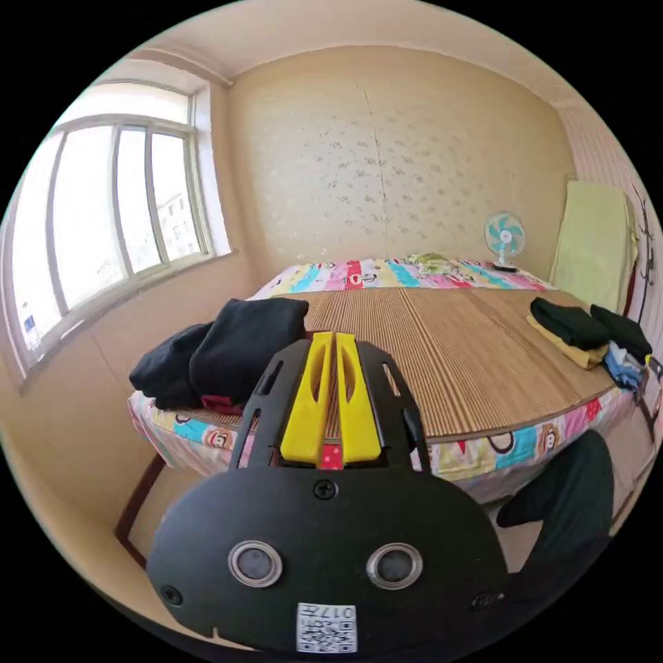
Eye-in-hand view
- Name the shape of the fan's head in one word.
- Round
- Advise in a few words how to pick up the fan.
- Grip its stand or base, avoiding the blades.
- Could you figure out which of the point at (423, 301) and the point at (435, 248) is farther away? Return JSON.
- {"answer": "point at (435, 248)"}
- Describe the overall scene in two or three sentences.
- A bed with a colourful patterned sheet and a brown slatted mat stands in a room with beige patterned walls and a large window on the left. Dark folded clothes sit on the left side of the bed, and more folded clothes are piled on the right, with a small fan near the back. A black gripper with yellow fingers is in the foreground.
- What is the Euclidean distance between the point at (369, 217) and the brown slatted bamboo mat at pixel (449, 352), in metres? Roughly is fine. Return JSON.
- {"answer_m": 1.5}
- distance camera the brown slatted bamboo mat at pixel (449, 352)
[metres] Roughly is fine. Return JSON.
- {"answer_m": 0.5}
